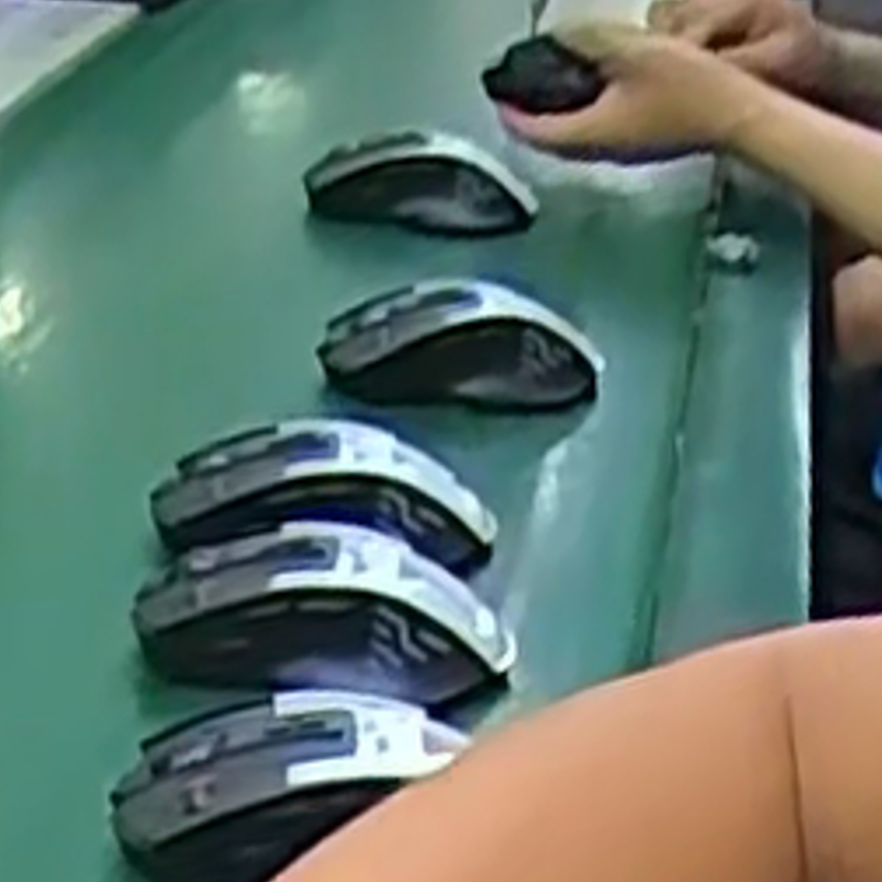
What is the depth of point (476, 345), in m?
0.912
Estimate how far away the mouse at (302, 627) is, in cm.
70.4
